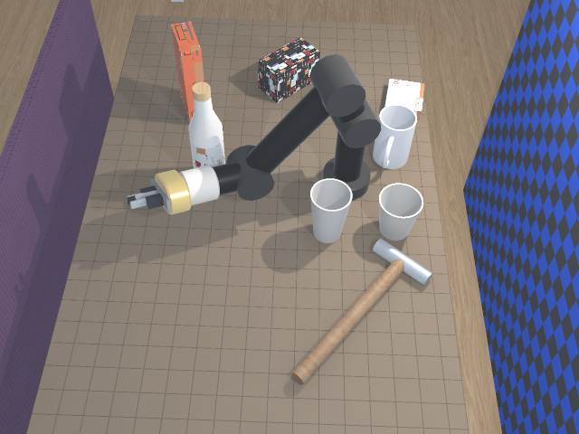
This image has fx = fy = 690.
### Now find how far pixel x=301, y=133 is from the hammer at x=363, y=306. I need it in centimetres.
30

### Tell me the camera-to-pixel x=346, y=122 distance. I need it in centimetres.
115

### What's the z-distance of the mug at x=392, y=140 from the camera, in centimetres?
127

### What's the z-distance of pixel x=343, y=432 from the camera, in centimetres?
103

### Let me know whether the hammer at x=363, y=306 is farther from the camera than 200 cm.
Nope

